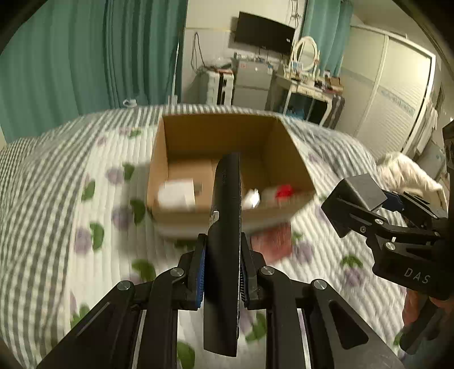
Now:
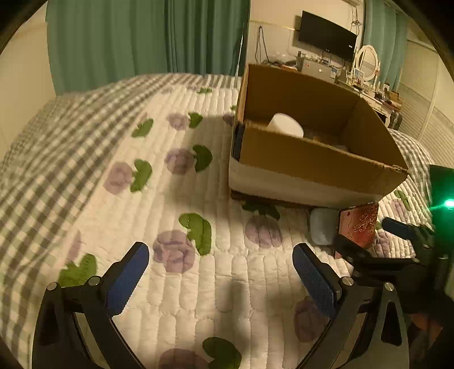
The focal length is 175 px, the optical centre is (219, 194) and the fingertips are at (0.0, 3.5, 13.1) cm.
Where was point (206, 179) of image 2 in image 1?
[144, 230]
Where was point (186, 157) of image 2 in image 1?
[126, 213]
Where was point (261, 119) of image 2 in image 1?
[184, 157]
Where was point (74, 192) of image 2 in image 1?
[55, 261]
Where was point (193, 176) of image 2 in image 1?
[134, 229]
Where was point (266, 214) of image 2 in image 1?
[193, 246]
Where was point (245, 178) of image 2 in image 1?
[169, 230]
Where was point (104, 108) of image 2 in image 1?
[53, 176]
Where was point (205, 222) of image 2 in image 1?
[150, 264]
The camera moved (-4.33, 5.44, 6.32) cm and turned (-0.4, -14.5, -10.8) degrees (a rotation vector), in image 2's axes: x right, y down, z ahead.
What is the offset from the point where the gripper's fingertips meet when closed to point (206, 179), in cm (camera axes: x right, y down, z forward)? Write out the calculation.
In image 1: (144, 230)
Lens distortion: small
Corrected for the turn = (144, 230) rotated by (0.4, 14.5, 10.8) degrees = (187, 217)
Disparity in y = 217 - 179 = 38 px
Pixels from centre = 217 - 194 = 23 px
Depth = (focal length × move down - pixels from centre × move ahead) / disparity = (175 × 5.44 - 23 × 6.32) / 38 = (952 - 145.36) / 38 = 806.64 / 38 = 21.2 cm
Right of the camera = (x - centre x) × depth / focal length = (206 - 219) × 21.2 / 175 = -1.6 cm
Down from the camera = (y - centre y) × depth / focal length = (179 - 194) × 21.2 / 175 = -1.8 cm
From the fingertips = (right, down, depth) - fingertips = (-1.6, -1.8, 21.2) - (0.0, 3.5, 13.1) = (-1.6, -5.3, 8.1) cm
Would the fingertips close on that exact spot? no
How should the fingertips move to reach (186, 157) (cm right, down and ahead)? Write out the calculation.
In image 1: (126, 213)
Lens distortion: large, but it mostly cancels out here
Corrected for the turn = (126, 213) rotated by (0.4, 14.5, 10.8) degrees = (175, 198)
Disparity in y = 198 - 157 = 41 px
Pixels from centre = 198 - 194 = 4 px
Depth = (focal length × move down - pixels from centre × move ahead) / disparity = (175 × 5.44 - 4 × 6.32) / 41 = (952 - 25.28) / 41 = 926.72 / 41 = 22.6 cm
Right of the camera ≈ -4.4 cm
Down from the camera ≈ -4.9 cm
From the fingertips = (right, down, depth) - fingertips = (-4.4, -4.9, 22.6) - (0.0, 3.5, 13.1) = (-4.4, -8.4, 9.5) cm
Would the fingertips close on that exact spot? no
